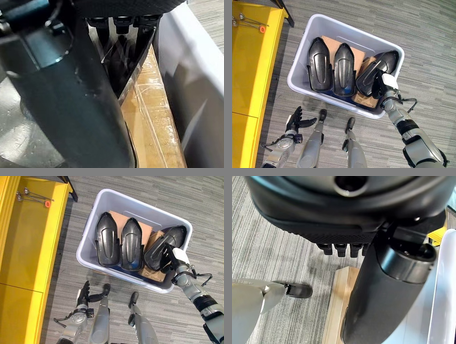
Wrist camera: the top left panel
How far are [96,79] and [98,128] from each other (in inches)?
0.85

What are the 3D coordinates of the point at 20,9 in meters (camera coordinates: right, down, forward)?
(-0.028, -0.023, 0.051)

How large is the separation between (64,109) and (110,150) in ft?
0.11

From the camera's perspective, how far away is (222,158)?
143 millimetres

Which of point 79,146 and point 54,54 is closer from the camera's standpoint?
point 54,54

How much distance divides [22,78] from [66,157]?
0.145 ft

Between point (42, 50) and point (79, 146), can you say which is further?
point (79, 146)

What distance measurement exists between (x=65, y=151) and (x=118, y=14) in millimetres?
66

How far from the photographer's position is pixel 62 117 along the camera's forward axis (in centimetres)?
6.6

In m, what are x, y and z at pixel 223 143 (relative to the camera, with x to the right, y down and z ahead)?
(0.087, 0.046, 0.138)

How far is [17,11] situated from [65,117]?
3.9cm

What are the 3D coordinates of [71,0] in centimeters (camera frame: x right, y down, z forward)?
(-1.4, -2.9, 5.8)

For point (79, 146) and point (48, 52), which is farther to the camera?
point (79, 146)

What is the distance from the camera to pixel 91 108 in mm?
69

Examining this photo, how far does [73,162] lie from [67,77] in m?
0.05

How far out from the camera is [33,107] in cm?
6.3

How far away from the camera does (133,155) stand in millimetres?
97

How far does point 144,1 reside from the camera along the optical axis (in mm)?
65

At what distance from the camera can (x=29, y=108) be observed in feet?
0.21

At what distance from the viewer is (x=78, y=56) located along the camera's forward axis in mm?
60

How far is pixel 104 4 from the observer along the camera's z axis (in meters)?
0.06
